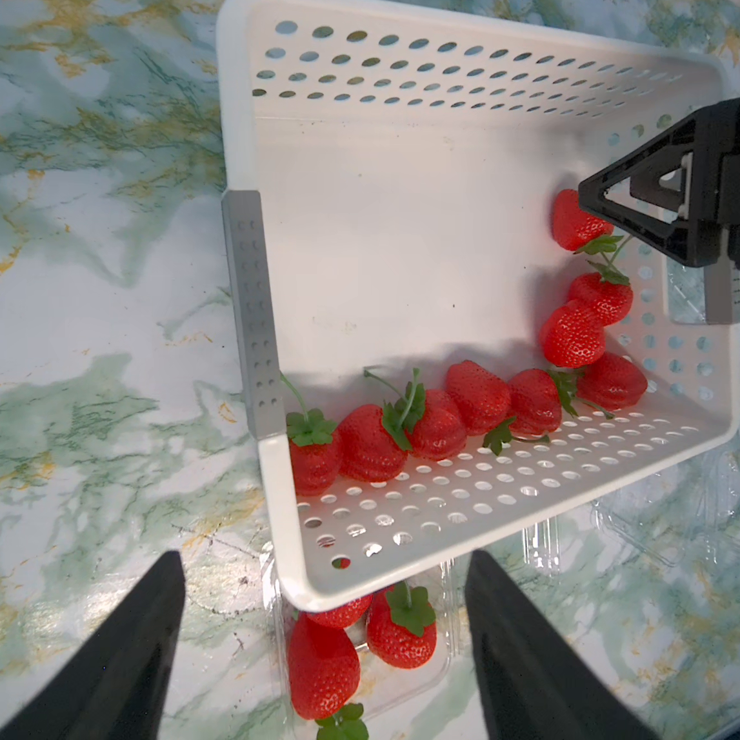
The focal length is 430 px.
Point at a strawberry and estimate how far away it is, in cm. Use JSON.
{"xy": [401, 631], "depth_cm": 23.9}
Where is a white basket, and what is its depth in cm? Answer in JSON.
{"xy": [401, 265], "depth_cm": 26.5}
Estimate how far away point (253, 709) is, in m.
0.24
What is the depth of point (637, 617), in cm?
36.6
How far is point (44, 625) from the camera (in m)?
0.20
